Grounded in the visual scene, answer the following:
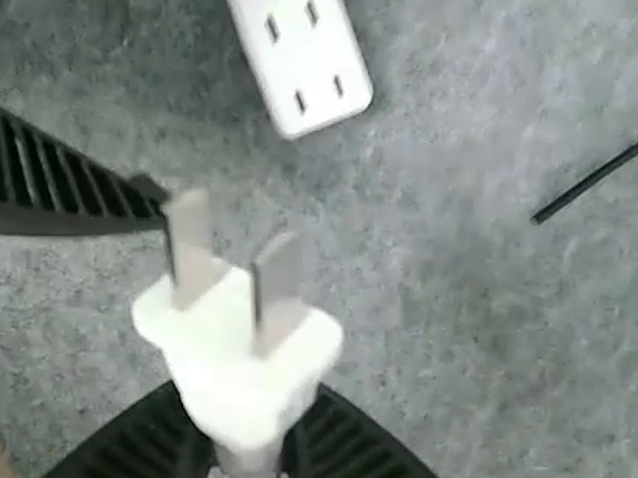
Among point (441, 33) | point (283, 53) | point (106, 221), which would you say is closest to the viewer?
point (106, 221)

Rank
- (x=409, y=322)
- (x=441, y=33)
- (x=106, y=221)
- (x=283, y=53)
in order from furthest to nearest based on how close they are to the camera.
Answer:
1. (x=409, y=322)
2. (x=441, y=33)
3. (x=283, y=53)
4. (x=106, y=221)

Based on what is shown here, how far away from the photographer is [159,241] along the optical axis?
230 mm

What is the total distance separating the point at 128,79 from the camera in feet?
0.701

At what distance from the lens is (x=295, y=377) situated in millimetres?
106

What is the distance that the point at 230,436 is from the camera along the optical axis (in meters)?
0.108

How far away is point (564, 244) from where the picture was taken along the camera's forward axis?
24.8 cm

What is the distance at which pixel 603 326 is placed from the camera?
0.260 meters

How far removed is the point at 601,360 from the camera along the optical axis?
0.264m

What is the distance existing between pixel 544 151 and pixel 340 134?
6.9cm

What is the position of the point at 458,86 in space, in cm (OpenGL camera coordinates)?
(4.4, 4.9, -22.6)

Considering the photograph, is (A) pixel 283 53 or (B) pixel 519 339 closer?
(A) pixel 283 53

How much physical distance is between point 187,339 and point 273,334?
0.044 ft

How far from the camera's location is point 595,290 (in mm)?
255

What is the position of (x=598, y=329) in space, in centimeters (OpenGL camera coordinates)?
(10.3, -3.4, -26.0)

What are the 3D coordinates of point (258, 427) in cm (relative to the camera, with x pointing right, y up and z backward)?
(-0.9, -2.9, -10.8)

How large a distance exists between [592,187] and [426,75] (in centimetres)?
7.1

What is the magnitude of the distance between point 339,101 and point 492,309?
9.9 centimetres

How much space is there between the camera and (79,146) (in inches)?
8.56

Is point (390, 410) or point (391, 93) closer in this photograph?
point (391, 93)

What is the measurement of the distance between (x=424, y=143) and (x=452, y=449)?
0.120m

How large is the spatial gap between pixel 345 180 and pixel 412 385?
8.2 centimetres

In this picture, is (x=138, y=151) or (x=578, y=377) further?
(x=578, y=377)
